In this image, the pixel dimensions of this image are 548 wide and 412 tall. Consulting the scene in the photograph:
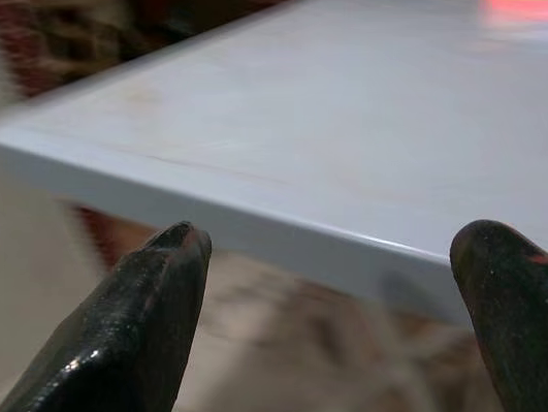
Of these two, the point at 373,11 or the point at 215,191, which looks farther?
the point at 373,11

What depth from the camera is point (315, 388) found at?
91.4 cm

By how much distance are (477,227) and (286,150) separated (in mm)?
225

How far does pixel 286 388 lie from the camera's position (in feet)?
3.03

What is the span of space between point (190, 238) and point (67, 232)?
936 mm

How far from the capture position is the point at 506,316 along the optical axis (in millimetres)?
75

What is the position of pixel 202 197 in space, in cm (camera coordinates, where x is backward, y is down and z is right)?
(-26.7, -0.5, -4.4)

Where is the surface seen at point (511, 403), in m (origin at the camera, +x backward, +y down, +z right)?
(-0.073, 0.036, 0.043)

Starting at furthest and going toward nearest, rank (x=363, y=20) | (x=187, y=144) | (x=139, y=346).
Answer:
(x=363, y=20) > (x=187, y=144) > (x=139, y=346)

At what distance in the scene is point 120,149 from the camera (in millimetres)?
336

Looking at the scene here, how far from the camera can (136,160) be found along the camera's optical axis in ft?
1.04

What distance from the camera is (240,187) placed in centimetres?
27.2

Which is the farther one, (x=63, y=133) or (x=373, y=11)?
(x=373, y=11)

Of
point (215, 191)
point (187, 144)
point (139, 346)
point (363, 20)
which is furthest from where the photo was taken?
point (363, 20)

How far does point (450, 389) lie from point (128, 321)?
3.193 ft

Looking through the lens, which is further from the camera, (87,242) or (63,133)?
(87,242)

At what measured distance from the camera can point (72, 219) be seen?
0.93m

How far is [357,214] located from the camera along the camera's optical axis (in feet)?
0.77

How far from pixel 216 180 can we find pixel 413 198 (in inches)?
4.97

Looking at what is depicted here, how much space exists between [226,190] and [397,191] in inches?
4.17

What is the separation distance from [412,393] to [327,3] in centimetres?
83.9

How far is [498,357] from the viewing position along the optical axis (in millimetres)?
78

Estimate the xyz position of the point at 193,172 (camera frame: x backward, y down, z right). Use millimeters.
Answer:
(-293, -23, -55)
